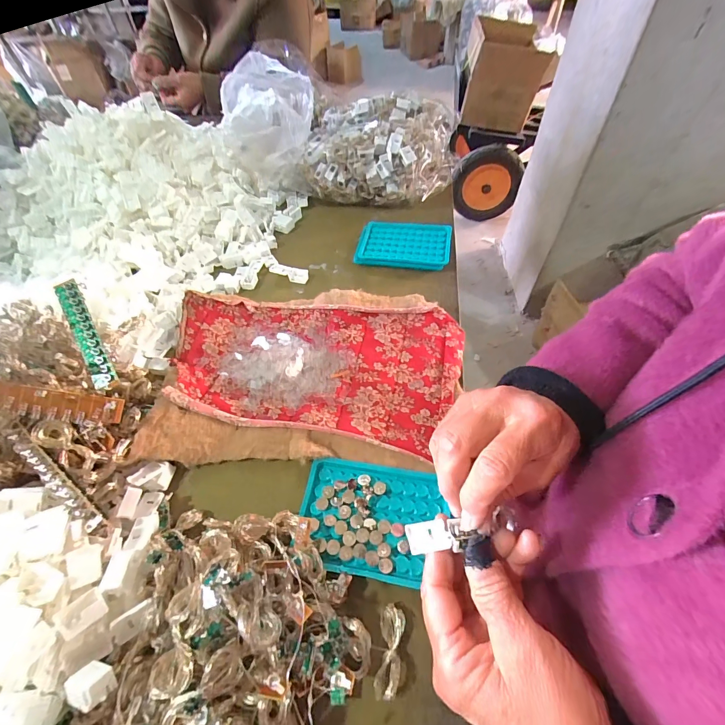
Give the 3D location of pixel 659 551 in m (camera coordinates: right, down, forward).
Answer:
(0.155, 0.098, 0.189)

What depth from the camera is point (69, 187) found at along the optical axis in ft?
1.824

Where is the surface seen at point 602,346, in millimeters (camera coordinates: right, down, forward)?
(196, -13, 298)

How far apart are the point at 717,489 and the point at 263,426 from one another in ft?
1.094

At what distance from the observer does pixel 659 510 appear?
0.205m

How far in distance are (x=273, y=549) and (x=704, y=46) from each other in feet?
4.011

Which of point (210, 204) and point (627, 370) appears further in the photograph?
point (210, 204)

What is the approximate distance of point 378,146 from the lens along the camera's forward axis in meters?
0.576

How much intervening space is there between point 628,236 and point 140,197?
131.6 centimetres

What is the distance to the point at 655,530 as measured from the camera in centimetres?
19.9

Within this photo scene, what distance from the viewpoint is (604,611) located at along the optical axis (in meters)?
0.213

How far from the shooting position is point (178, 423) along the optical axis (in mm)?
361

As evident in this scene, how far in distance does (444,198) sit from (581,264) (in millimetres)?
842

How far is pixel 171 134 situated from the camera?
0.581 m

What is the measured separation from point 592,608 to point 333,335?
1.111ft

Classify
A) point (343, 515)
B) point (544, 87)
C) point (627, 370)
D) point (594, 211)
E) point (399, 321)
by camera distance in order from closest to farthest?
point (627, 370) < point (343, 515) < point (399, 321) < point (594, 211) < point (544, 87)

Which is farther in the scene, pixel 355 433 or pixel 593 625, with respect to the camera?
pixel 355 433

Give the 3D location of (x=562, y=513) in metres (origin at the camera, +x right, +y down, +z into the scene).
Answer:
(0.157, 0.118, 0.285)

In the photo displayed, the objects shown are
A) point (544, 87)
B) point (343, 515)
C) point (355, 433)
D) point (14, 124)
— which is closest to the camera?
point (343, 515)

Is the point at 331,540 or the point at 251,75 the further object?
the point at 251,75

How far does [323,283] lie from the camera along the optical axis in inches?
20.79

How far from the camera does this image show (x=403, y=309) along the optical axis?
1.525 ft

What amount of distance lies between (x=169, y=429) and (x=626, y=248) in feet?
4.370
